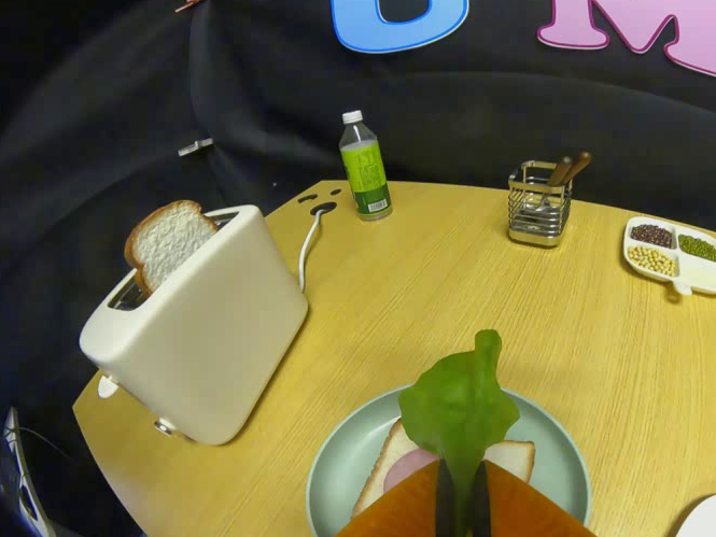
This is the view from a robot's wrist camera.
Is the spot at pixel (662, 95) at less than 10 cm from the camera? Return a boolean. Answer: False
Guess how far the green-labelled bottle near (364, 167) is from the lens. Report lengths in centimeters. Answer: 55.7 cm
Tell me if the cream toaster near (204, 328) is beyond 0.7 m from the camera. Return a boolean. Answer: False
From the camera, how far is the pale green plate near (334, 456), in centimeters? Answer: 24.1 cm
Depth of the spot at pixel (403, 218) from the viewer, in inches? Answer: 24.0 in
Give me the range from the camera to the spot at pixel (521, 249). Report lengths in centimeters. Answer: 45.0 cm
